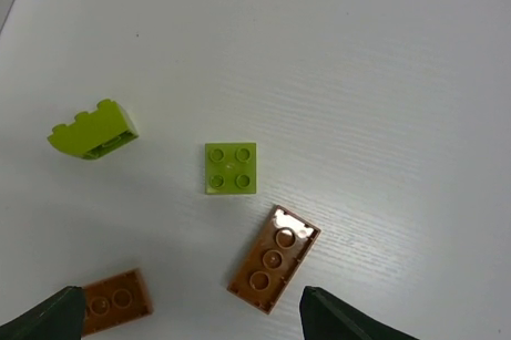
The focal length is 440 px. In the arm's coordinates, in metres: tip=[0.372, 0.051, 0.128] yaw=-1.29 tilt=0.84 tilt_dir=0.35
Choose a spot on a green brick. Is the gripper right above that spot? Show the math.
Green brick: at (230, 161)
Where the gripper would land: (210, 262)
Error right in the image ~ 0.012 m
Error up in the image ~ 0.064 m
Image right, in the arm's axes = (cos(yaw), sin(yaw)) = (cos(-1.29), sin(-1.29)) = (0.277, -0.961)
Image up, in the arm's axes = (-sin(yaw), cos(yaw)) = (0.961, 0.277)
Move = error right * image right + error up * image up = 0.012 * (0.277, -0.961) + 0.064 * (0.961, 0.277) = (0.065, 0.006) m
Goal = tip + move = (0.372, 0.051) + (0.065, 0.006) = (0.437, 0.057) m
Distance to move = sqrt(0.065**2 + 0.006**2) = 0.065 m
Lined up (within 0.02 m)? 0.065 >= 0.02, so no
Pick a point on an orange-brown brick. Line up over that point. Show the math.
Orange-brown brick: at (286, 238)
Where the gripper would land: (210, 262)
Error right in the image ~ 0.048 m
Error up in the image ~ 0.016 m
Image right, in the arm's axes = (cos(yaw), sin(yaw)) = (cos(-1.29), sin(-1.29)) = (0.277, -0.961)
Image up, in the arm's axes = (-sin(yaw), cos(yaw)) = (0.961, 0.277)
Move = error right * image right + error up * image up = 0.048 * (0.277, -0.961) + 0.016 * (0.961, 0.277) = (0.029, -0.042) m
Goal = tip + move = (0.372, 0.051) + (0.029, -0.042) = (0.401, 0.009) m
Distance to move = sqrt(0.029**2 + (-0.042)**2) = 0.051 m
Lined up to begin with (within 0.02 m)? 0.051 >= 0.02, so no
